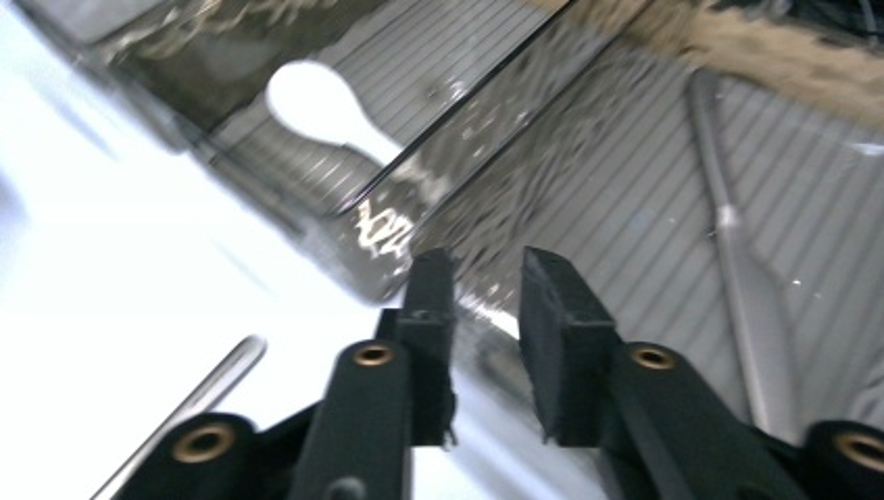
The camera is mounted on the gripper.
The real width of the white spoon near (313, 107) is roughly 0.035 meters.
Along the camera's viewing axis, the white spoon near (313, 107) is 0.263 meters out.
